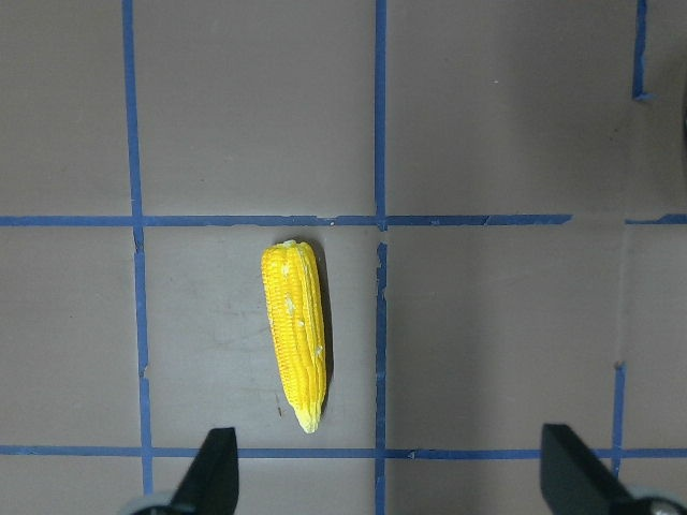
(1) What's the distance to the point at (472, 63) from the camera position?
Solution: 0.470 m
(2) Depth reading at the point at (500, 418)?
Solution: 0.508 m
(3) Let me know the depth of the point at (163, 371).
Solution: 0.508 m
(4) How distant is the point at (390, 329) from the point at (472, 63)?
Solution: 0.268 m
